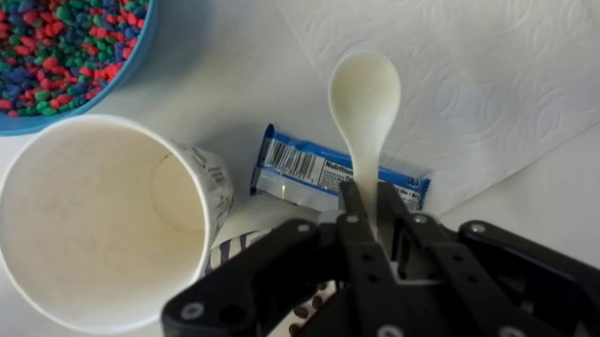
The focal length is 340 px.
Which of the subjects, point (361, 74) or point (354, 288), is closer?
point (354, 288)

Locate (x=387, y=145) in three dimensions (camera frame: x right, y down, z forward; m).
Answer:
(0.061, -0.017, 0.247)

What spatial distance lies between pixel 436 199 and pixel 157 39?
231 mm

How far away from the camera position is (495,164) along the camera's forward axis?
0.24 metres

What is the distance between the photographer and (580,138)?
24.3 centimetres

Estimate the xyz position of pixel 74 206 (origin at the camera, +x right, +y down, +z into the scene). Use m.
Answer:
(-0.114, 0.018, 0.172)

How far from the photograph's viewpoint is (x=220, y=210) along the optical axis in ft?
0.58

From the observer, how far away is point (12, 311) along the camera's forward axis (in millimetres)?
260

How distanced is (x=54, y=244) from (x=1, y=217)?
0.03m

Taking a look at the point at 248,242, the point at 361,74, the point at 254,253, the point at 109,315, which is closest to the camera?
the point at 254,253

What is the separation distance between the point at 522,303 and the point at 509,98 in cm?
18.3

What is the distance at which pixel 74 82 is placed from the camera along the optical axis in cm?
23.0

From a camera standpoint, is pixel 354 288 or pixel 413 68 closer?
pixel 354 288

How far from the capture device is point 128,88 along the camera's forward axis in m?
0.25

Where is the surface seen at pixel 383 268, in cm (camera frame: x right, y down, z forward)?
(2.2, 2.7, 9.3)

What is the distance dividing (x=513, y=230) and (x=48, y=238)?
283 millimetres

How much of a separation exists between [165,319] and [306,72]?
0.20 meters

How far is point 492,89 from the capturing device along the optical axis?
24.3cm

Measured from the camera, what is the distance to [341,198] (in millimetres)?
157

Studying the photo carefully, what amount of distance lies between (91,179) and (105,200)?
1.8 centimetres

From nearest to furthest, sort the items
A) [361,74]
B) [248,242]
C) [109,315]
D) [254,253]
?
[254,253]
[109,315]
[361,74]
[248,242]

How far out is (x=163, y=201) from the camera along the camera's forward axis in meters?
0.24

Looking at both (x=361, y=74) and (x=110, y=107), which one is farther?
(x=110, y=107)
